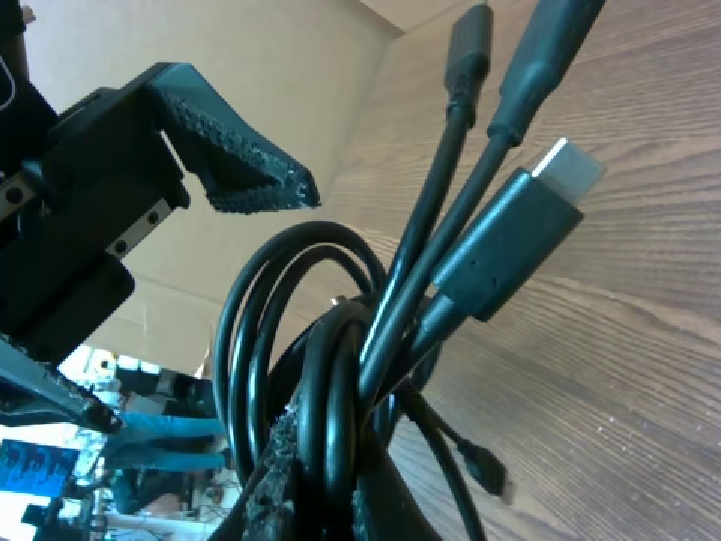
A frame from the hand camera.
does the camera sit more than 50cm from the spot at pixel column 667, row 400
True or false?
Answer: false
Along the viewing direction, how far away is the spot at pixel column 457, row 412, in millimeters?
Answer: 463mm from the camera.
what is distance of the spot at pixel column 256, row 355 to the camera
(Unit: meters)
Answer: Roughly 0.127m from the viewpoint.
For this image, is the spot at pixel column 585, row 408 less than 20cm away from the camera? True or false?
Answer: false
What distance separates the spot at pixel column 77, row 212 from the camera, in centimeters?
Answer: Close to 18.7cm.
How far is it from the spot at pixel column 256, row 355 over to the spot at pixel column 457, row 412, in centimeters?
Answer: Straight line: 37.3cm.
